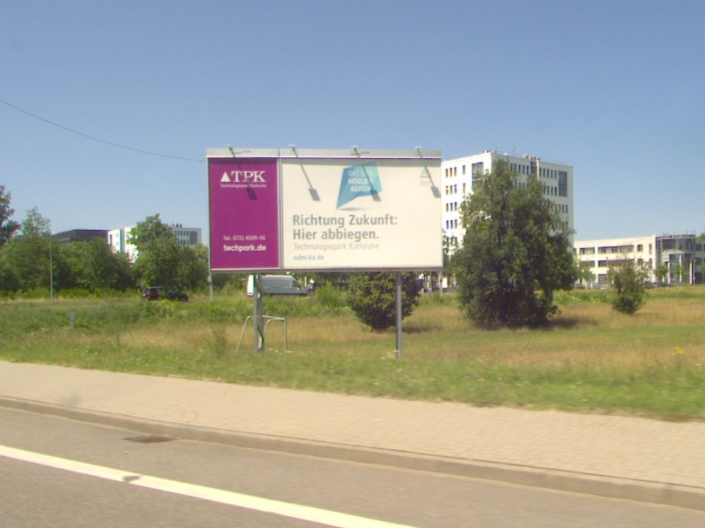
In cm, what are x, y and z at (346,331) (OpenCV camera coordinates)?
(-34, 490, 5334)

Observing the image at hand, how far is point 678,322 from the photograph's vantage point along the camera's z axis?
199 ft

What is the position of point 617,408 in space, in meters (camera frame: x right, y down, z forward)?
(3.02, 1.59, 7.75)

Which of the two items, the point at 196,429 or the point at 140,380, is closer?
the point at 196,429

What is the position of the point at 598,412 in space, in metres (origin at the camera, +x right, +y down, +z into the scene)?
(2.81, 1.63, 7.79)

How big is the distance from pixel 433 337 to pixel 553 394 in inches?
1602

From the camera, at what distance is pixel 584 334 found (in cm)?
5050

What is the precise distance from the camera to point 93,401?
10420 millimetres

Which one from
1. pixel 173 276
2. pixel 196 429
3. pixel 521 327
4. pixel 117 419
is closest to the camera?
pixel 196 429

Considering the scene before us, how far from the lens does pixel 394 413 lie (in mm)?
8504

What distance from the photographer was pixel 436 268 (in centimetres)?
2484

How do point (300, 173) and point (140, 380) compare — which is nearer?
point (140, 380)

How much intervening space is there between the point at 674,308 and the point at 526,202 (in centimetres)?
3203

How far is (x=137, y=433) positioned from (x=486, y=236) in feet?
154

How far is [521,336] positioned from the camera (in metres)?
49.9

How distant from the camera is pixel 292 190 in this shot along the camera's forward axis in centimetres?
2482

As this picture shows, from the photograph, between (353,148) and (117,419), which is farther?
(353,148)

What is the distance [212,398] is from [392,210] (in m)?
15.5

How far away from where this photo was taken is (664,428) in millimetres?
6902

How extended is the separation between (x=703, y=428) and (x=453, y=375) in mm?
4253

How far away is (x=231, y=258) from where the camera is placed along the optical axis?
24749mm

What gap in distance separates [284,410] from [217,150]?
16963 millimetres

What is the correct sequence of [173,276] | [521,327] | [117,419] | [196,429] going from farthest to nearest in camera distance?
[173,276], [521,327], [117,419], [196,429]
